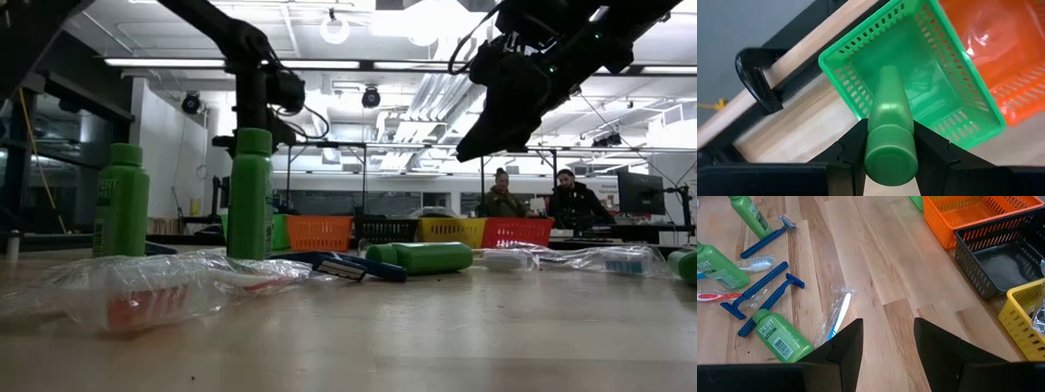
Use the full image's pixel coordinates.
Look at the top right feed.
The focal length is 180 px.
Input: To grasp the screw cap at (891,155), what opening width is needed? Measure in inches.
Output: 0.8in
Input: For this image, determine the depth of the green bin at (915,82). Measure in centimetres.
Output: 21.2cm
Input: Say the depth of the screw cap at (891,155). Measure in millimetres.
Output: 70mm
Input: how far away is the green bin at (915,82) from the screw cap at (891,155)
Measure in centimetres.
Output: 15.5cm
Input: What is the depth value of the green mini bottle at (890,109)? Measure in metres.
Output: 0.086m
